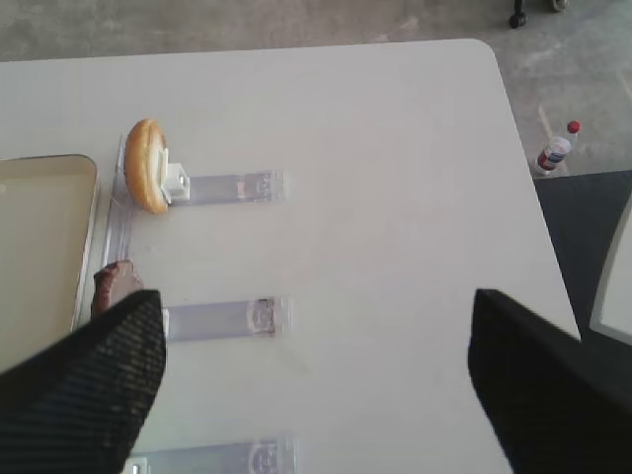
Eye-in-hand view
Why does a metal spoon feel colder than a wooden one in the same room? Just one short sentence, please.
Metal conducts heat away from your hand faster than wood does.
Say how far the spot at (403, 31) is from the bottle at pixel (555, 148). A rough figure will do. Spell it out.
Seventy-one centimetres.
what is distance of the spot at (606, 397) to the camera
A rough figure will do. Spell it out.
Seven centimetres.
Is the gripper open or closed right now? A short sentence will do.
The gripper is open, with a wide gap between its two dark fingers.
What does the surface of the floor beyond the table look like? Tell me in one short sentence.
The floor is grey with a mottled, concrete-like look.
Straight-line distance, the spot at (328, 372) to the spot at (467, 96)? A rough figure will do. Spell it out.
Thirty-seven centimetres.
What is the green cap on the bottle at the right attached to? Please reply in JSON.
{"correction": "The bottle's cap is red, not green", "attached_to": "a clear plastic bottle"}
